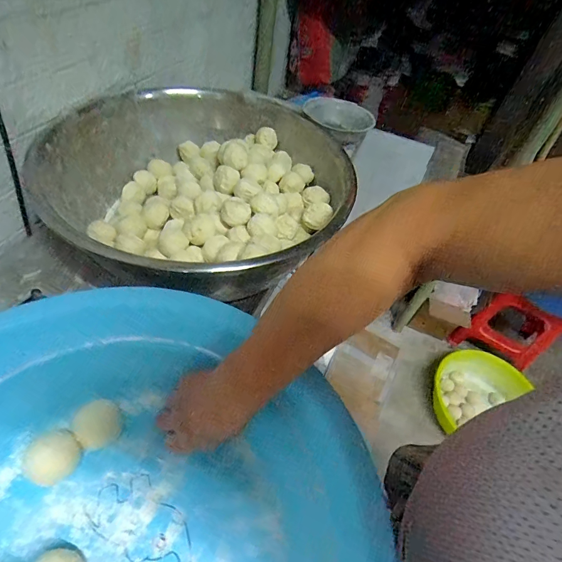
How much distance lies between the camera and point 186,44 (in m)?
0.865

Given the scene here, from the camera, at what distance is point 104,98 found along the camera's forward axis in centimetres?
71.8

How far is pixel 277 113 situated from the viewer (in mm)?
806

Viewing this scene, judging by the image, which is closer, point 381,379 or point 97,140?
point 97,140

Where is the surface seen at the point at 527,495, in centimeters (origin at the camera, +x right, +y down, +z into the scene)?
(17.7, 15.4, 25.6)

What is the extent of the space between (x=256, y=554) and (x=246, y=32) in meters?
1.228

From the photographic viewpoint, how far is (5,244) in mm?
635

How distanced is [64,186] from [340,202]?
50.7cm

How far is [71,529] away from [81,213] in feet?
1.704

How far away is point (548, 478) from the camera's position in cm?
24.4

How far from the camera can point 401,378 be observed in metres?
1.771

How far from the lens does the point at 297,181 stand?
725 millimetres

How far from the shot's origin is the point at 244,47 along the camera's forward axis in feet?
3.547

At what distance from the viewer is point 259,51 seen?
1124mm

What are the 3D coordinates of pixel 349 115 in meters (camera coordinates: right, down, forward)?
(0.223, -0.542, 1.169)

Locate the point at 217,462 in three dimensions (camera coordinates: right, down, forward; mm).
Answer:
(-84, 240, 471)

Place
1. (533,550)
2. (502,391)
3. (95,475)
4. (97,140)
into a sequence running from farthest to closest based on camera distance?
(502,391), (97,140), (95,475), (533,550)

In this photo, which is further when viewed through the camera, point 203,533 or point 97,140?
point 97,140

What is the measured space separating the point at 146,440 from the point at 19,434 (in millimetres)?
153

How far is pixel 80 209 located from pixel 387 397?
4.857ft

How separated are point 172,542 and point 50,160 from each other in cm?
62.1

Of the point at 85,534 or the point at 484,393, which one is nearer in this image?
the point at 85,534

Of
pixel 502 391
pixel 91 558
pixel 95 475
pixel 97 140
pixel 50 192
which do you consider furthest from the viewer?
pixel 502 391
